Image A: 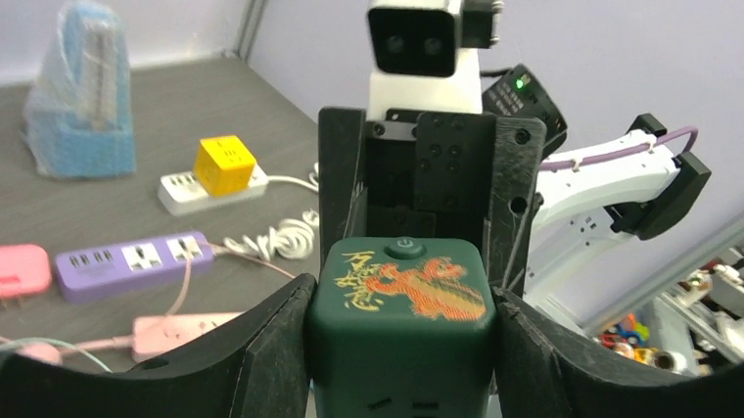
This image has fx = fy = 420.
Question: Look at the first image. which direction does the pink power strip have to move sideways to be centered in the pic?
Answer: Right.

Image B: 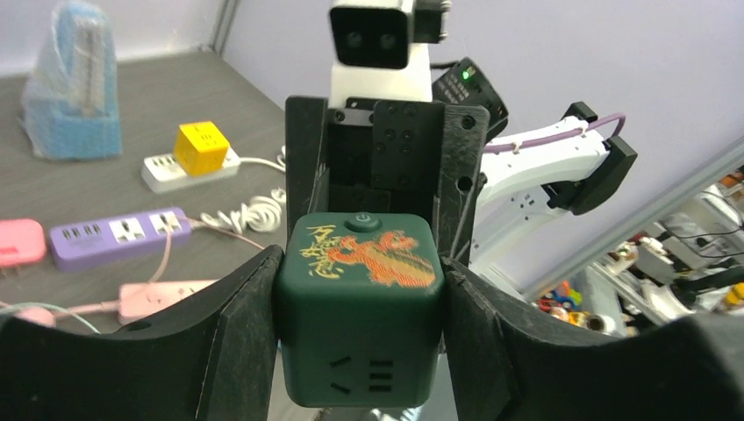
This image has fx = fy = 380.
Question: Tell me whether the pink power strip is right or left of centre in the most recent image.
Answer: Left.

